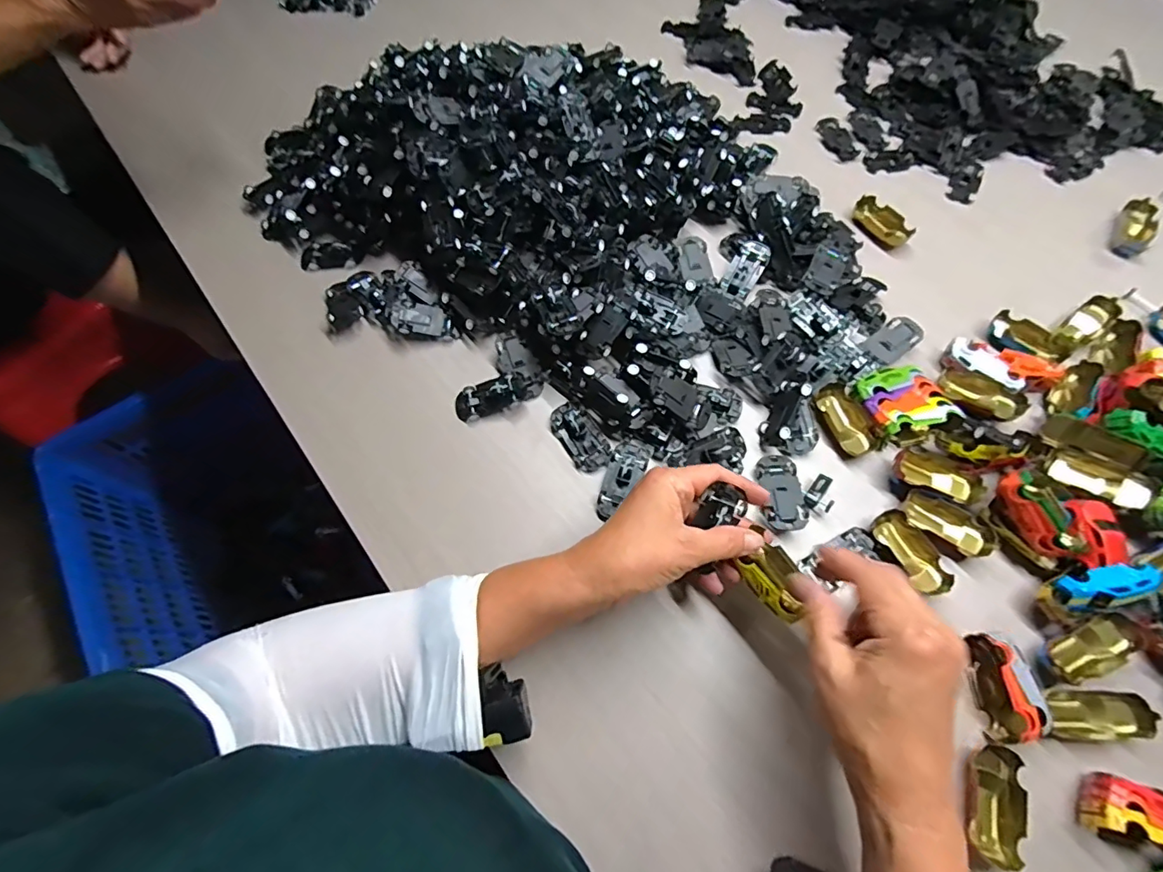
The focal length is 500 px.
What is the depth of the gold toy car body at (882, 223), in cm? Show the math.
Endpoints: (857, 201), (905, 244)
Actual size ≈ 6.6 cm
Size in pixels = √((905 - 857)² + (244 - 201)²) = 64 px
Distance = focal length · actual size / size in pixels = 500 · 6.6 / 64 = 51.6 cm
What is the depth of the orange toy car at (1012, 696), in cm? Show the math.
Endpoints: (988, 634), (1023, 744)
Actual size ≈ 7.7 cm
Size in pixels = √((1023 - 988)² + (744 - 634)²) = 115 px
Distance = focal length · actual size / size in pixels = 500 · 7.7 / 115 = 33.5 cm
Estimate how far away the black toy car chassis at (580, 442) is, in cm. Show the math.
Endpoints: (559, 405), (602, 468)
Actual size ≈ 6.5 cm
Size in pixels = √((602 - 559)² + (468 - 405)²) = 76 px
Distance = focal length · actual size / size in pixels = 500 · 6.5 / 76 = 42.8 cm
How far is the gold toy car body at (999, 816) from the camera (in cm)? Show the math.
Endpoints: (997, 745), (996, 870)
Actual size ≈ 7.9 cm
Size in pixels = √((997 - 996)² + (870 - 745)²) = 125 px
Distance = focal length · actual size / size in pixels = 500 · 7.9 / 125 = 31.6 cm
